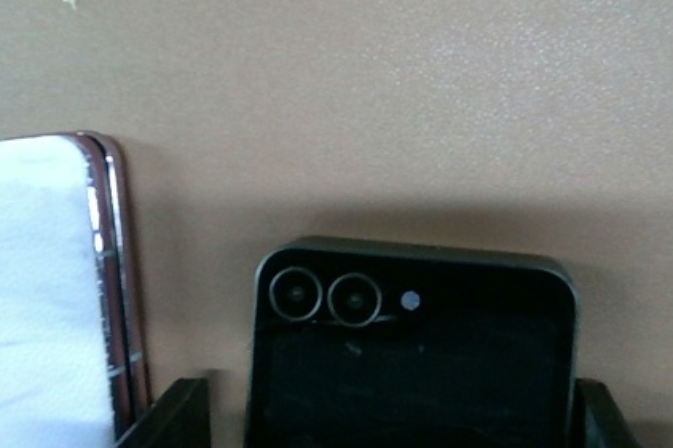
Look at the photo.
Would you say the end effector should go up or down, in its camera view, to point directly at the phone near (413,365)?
Up.
